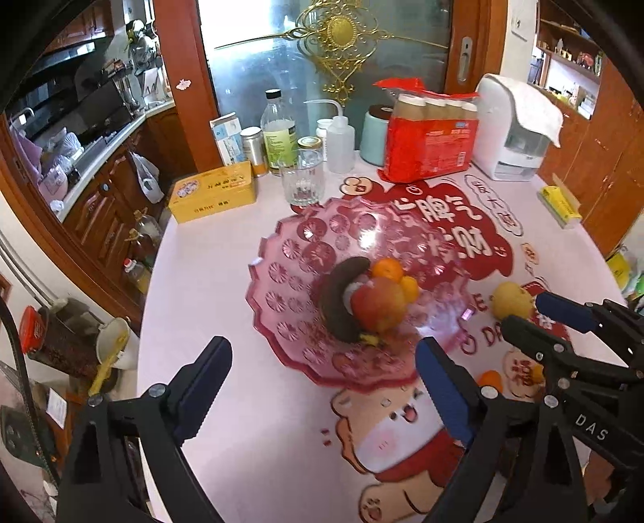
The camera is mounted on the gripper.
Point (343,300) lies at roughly 31.3 cm from the camera.
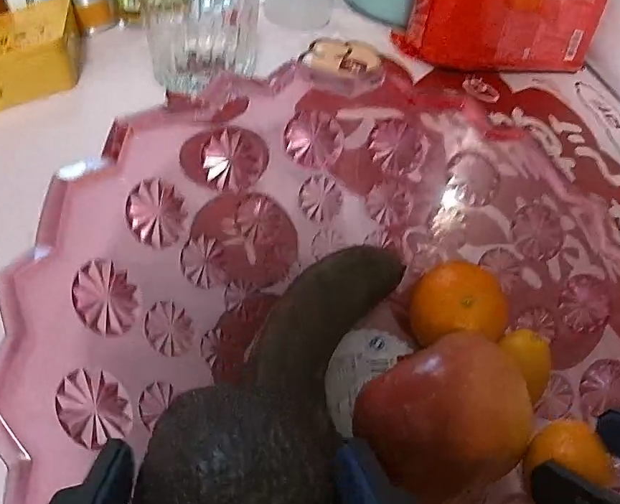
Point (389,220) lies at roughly 22.6 cm from the camera.
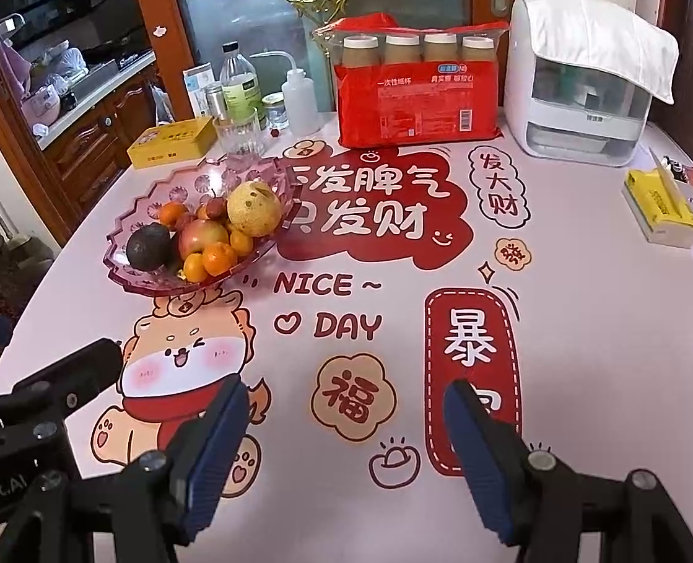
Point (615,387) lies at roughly 31.6 cm from the camera.
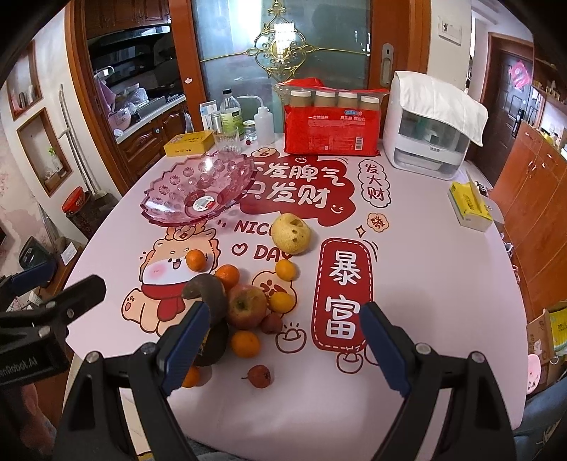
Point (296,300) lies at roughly 33.4 cm from the camera.
